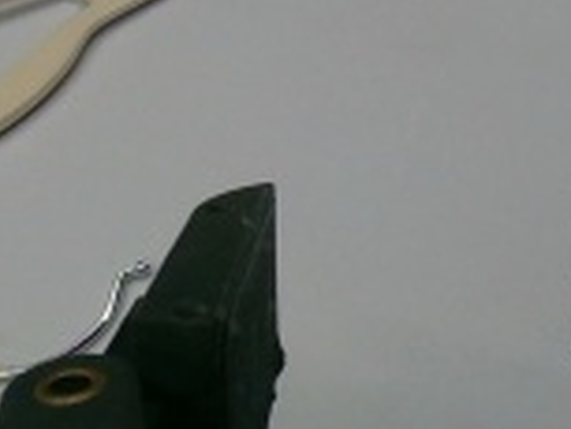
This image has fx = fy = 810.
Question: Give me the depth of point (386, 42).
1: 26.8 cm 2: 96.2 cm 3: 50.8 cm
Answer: 1

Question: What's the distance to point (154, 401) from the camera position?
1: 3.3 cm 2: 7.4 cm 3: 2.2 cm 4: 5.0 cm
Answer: 2

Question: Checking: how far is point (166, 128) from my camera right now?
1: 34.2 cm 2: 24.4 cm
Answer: 2

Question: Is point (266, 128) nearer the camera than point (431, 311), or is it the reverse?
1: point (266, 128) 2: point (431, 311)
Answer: 2

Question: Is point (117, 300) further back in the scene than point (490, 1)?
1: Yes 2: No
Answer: 2

